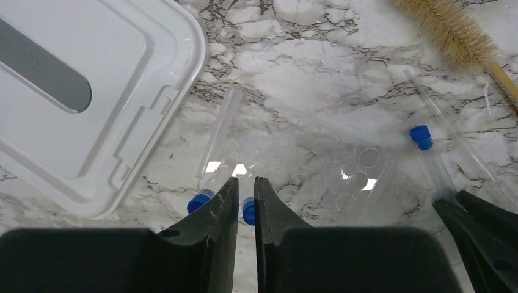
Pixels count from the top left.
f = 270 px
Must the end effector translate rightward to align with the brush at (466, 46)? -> yep
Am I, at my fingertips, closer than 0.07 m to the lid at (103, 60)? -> nope
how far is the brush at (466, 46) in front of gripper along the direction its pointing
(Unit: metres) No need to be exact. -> 0.09 m more.
